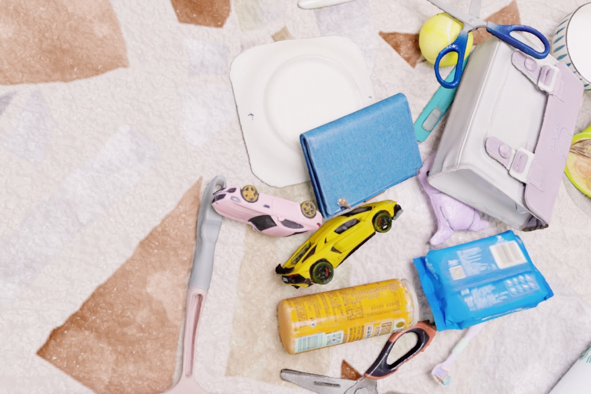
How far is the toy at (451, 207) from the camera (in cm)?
73.6
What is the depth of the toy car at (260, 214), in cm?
64.1
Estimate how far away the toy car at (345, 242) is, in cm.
67.0
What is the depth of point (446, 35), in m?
0.713
